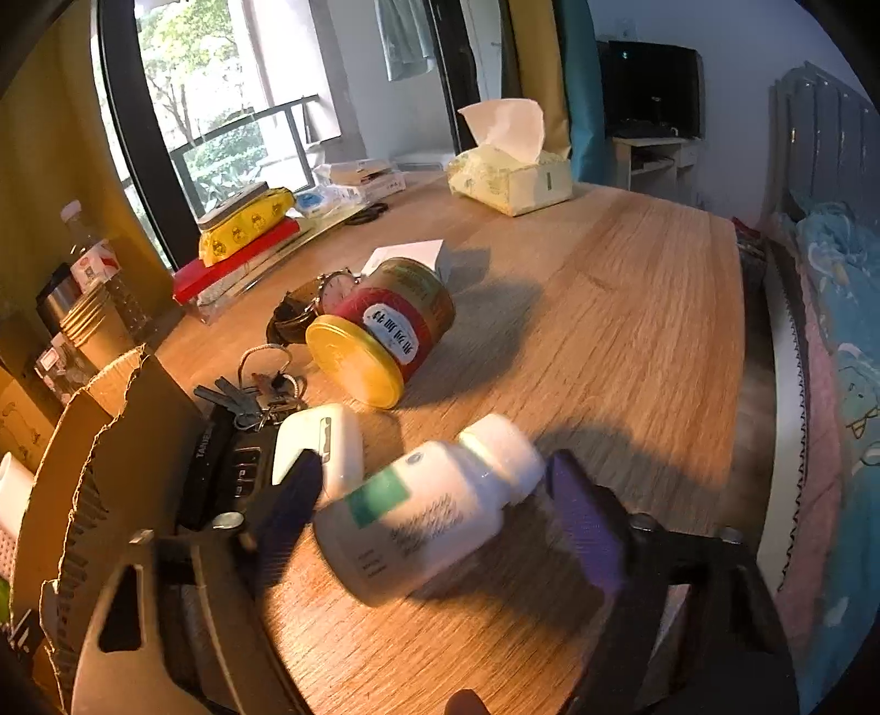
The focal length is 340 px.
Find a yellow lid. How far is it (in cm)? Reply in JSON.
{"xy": [344, 348], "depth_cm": 14.8}
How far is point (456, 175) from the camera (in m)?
0.36
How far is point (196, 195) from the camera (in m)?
1.62
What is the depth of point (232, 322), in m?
0.29
